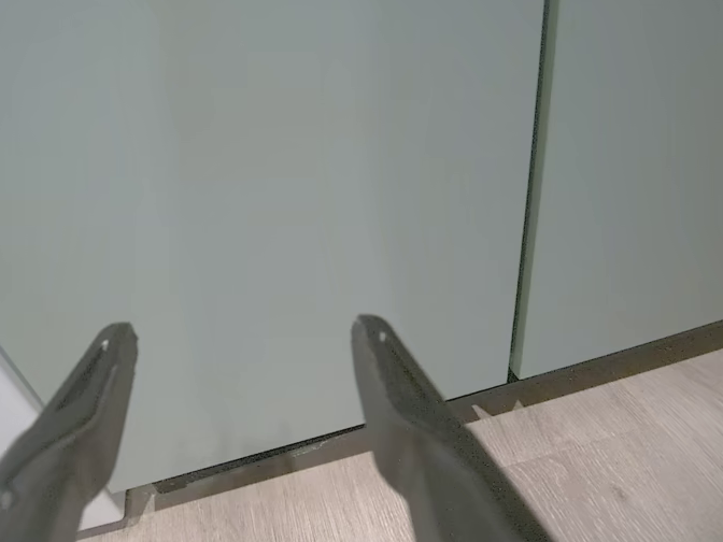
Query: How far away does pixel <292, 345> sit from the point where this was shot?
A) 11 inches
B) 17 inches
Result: B) 17 inches
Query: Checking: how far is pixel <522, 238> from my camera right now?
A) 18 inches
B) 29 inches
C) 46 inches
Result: A) 18 inches
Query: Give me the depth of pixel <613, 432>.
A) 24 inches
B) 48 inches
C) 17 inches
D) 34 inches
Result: A) 24 inches
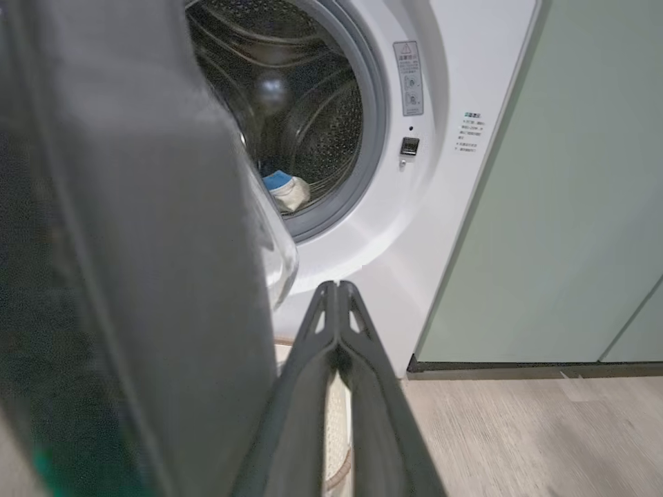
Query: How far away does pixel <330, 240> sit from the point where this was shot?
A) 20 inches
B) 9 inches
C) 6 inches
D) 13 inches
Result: A) 20 inches
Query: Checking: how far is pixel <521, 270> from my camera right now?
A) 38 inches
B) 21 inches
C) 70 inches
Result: B) 21 inches
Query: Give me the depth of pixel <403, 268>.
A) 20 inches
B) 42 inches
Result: A) 20 inches
